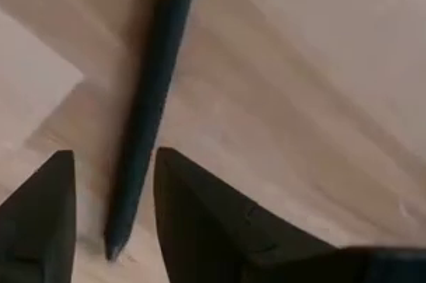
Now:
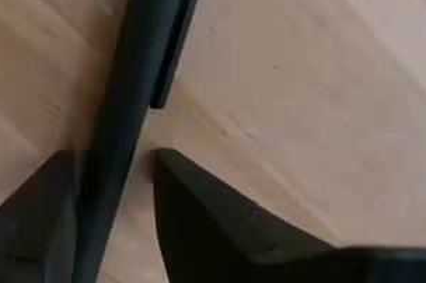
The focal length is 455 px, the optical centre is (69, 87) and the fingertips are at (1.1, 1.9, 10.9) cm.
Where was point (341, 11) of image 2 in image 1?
out of view
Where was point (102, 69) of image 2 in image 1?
out of view
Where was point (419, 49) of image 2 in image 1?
out of view
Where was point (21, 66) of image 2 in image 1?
out of view
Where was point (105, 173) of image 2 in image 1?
[160, 53]
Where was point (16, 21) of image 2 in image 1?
out of view
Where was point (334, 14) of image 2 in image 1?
out of view
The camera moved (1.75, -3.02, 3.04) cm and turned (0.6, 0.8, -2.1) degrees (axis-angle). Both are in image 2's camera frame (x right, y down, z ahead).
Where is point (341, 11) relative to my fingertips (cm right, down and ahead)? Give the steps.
Same point in image 1: out of view, so can't triangulate
Estimated depth ≈ 9.0 cm
Right of the camera = (x − centre x) × depth / focal length = (341 − 69) × 9.0 / 455 = 5.4 cm
Down from the camera = (y − centre y) × depth / focal length = (11 − 87) × 9.0 / 455 = -1.5 cm
Offset = (right, down, depth) − fingertips = (5.4, -1.5, 9.0) − (1.1, 1.9, 10.9) = (4.3, -3.4, -1.9) cm
Is that point where the fingertips would close? no
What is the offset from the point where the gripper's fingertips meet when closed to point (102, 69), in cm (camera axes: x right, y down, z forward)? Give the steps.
Same point in image 1: out of view, so can't triangulate
Estimated depth ≈ 9.8 cm
Right of the camera = (x − centre x) × depth / focal length = (102 − 69) × 9.8 / 455 = 0.7 cm
Down from the camera = (y − centre y) × depth / focal length = (69 − 87) × 9.8 / 455 = -0.4 cm
Offset = (right, down, depth) − fingertips = (0.7, -0.4, 9.8) − (1.1, 1.9, 10.9) = (-0.4, -2.3, -1.1) cm
Is that point where the fingertips would close? no
